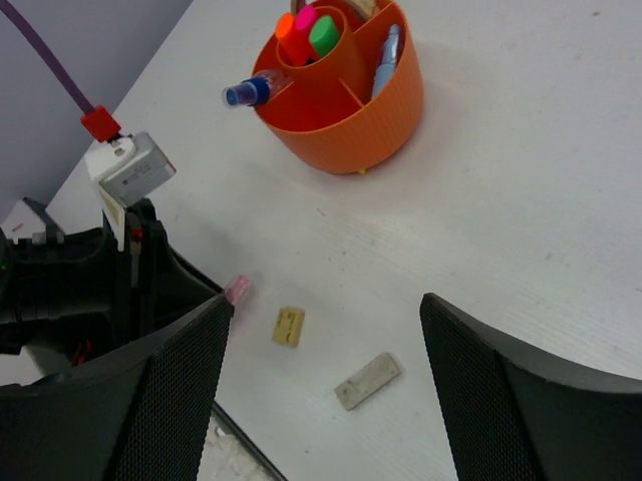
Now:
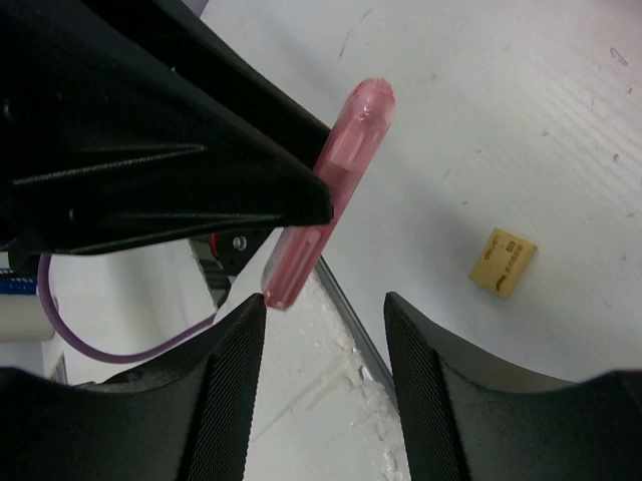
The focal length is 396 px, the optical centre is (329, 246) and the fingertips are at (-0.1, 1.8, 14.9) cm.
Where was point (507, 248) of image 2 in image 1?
[287, 316]
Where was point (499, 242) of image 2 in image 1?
[283, 315]
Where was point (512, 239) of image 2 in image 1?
[289, 311]
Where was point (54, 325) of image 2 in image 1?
out of view
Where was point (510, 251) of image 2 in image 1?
[289, 318]
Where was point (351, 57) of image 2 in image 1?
[183, 221]
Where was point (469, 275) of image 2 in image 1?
[272, 338]
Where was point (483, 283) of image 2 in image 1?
[279, 341]
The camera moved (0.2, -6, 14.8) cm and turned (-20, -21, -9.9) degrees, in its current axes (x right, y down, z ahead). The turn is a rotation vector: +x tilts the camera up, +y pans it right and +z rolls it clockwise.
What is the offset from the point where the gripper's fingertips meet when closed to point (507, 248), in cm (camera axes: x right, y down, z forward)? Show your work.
Match in image 1: (287, 316)
Lens distortion: small
With the camera's turn undone = (287, 316) rotated by (20, 21, 9.9) degrees = (436, 180)
Disparity in x = 436 − 507 = -71 px
Pixels from centre = 436 − 329 = 107 px
Depth = (focal length × move right − pixels from centre × move ahead) ÷ disparity = (396 × 0.2 − 107 × 14.8) ÷ (-71) = (79.2 − 1583.6) ÷ (-71) = -1504.4 ÷ (-71) = 21.2 cm
Right of the camera = (x − centre x) × depth ÷ focal length = (507 − 329) × 21.2 ÷ 396 = 9.5 cm
Down from the camera = (y − centre y) × depth ÷ focal length = (248 − 246) × 21.2 ÷ 396 = 0.1 cm
Offset = (right, down, depth) − fingertips = (9.5, 0.1, 21.2) − (-0.1, 1.8, 14.9) = (9.6, -1.7, 6.3) cm
Between the fingers? no
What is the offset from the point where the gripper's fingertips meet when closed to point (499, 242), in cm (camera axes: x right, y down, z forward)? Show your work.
Match in image 1: (283, 315)
Lens distortion: small
With the camera's turn undone = (283, 315) rotated by (20, 21, 9.9) degrees = (432, 178)
Disparity in x = 432 − 499 = -67 px
Pixels from centre = 432 − 329 = 103 px
Depth = (focal length × move right − pixels from centre × move ahead) ÷ disparity = (396 × 0.2 − 103 × 14.8) ÷ (-67) = (79.2 − 1524.4) ÷ (-67) = -1445.2 ÷ (-67) = 21.6 cm
Right of the camera = (x − centre x) × depth ÷ focal length = (499 − 329) × 21.6 ÷ 396 = 9.3 cm
Down from the camera = (y − centre y) × depth ÷ focal length = (242 − 246) × 21.6 ÷ 396 = -0.2 cm
Offset = (right, down, depth) − fingertips = (9.3, -0.2, 21.6) − (-0.1, 1.8, 14.9) = (9.4, -2.0, 6.7) cm
Between the fingers? no
